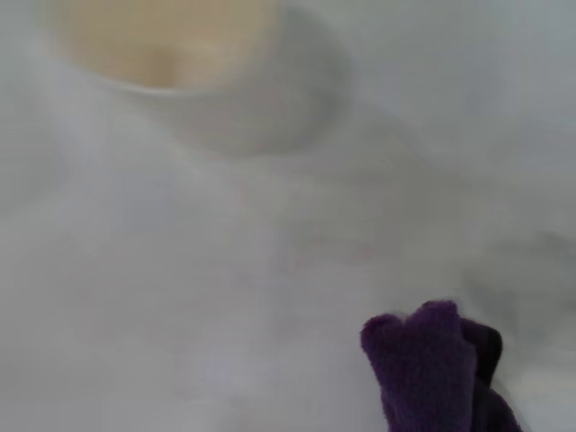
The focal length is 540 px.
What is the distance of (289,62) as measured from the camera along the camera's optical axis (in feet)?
1.136

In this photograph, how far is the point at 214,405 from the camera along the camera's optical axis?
0.309 meters

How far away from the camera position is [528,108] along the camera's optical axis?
337 millimetres

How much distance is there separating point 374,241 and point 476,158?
0.080 m

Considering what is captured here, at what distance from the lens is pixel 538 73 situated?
1.120 feet

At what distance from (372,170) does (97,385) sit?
20.3 centimetres

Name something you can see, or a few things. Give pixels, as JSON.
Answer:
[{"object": "rag", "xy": [432, 365]}]

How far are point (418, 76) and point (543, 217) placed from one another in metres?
0.114

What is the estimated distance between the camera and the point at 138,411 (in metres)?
0.309

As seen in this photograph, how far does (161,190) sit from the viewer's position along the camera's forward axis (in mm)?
333

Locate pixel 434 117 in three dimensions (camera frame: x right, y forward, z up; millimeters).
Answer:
(86, 337, 62)

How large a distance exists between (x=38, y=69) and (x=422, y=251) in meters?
0.266

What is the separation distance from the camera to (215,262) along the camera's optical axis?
12.77 inches

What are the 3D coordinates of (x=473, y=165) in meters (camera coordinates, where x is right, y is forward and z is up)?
(0.109, 0.331, 0.032)

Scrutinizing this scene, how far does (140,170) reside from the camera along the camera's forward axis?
1.101ft
